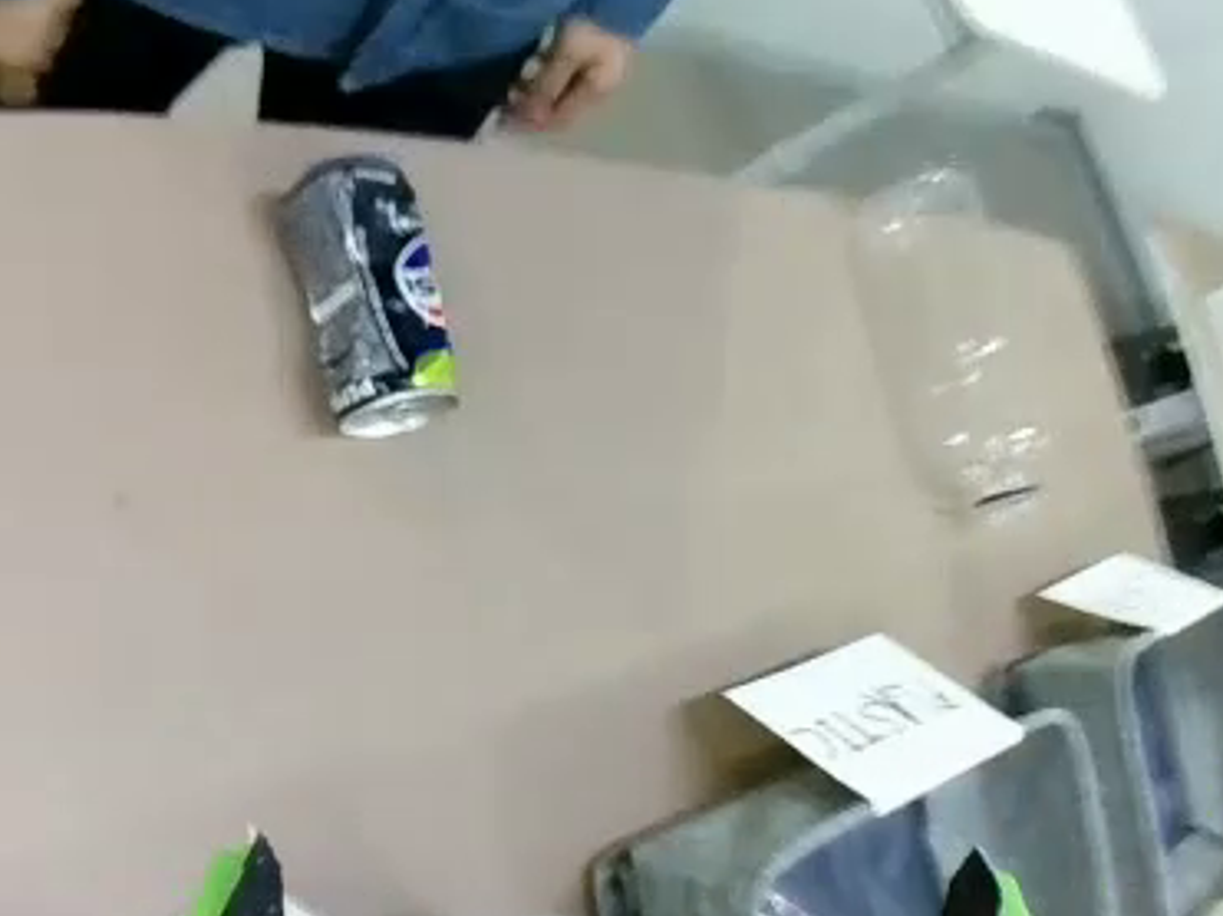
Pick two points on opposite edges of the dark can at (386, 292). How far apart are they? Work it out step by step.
True size ≈ 5.7 cm
Endpoints: (306, 310), (438, 281)
Apparent size = √((438 - 306)² + (310 - 281)²) = 135 px
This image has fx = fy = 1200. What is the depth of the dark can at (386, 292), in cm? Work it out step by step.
Depth = focal length · true size / apparent size = 1200 · 5.7 / 135 = 50.7 cm
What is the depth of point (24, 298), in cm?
42.9
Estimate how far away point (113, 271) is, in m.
0.454
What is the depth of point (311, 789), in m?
0.457
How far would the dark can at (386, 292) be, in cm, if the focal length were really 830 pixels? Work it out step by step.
Depth = focal length · true size / apparent size = 830 · 5.7 / 135 = 35.0 cm
